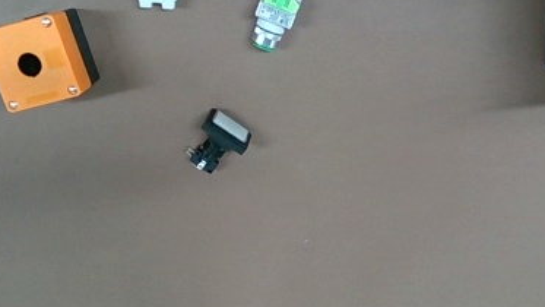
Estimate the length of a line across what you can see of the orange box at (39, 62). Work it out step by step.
True size ≈ 7.7 cm
Endpoints: (27, 19), (52, 102)
Size in pixels = √((52 - 27)² + (102 - 19)²) = 87 px
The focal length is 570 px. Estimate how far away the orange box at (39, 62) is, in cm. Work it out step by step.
Depth = focal length · true size / size in pixels = 570 · 7.7 / 87 = 50.4 cm
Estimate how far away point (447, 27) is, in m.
0.581
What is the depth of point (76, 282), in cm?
64.8
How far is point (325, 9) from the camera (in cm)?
57.1
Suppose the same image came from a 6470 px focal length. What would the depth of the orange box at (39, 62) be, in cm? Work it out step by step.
Depth = focal length · true size / size in pixels = 6470 · 7.7 / 87 = 572.6 cm
